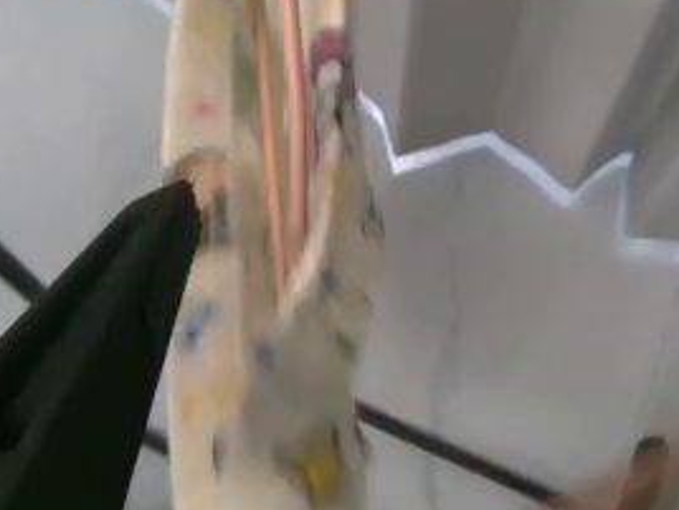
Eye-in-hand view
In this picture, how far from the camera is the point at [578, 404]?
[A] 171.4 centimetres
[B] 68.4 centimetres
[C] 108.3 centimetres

C

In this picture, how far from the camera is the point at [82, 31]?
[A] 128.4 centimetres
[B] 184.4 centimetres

A

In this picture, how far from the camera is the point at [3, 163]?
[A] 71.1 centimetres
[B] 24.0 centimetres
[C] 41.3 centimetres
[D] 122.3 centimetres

D

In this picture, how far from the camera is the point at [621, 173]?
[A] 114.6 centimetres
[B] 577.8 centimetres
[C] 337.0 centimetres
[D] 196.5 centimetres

A

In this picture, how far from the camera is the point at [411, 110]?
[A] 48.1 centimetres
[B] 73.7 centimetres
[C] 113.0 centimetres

C

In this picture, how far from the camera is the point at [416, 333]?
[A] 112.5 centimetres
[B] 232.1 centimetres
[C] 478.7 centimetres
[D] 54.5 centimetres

A

